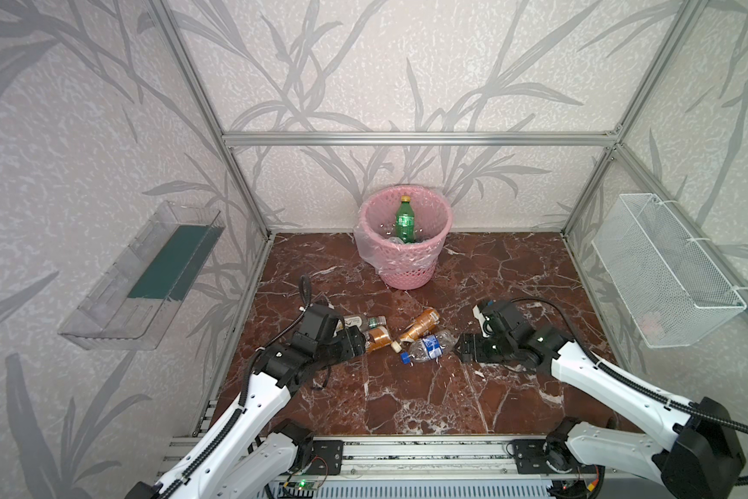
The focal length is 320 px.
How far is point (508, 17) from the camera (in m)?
0.762
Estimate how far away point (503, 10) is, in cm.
75.1
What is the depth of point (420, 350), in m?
0.906
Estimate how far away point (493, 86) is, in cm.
88.1
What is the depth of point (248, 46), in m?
0.798
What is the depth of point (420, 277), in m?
1.006
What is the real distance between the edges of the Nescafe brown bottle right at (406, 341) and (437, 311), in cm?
12.5
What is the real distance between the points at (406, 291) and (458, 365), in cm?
29.1
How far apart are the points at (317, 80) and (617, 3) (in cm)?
75.3
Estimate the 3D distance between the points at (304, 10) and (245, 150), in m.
0.450
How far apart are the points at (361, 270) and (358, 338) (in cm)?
44.0
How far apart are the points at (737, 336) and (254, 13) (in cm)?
128.1
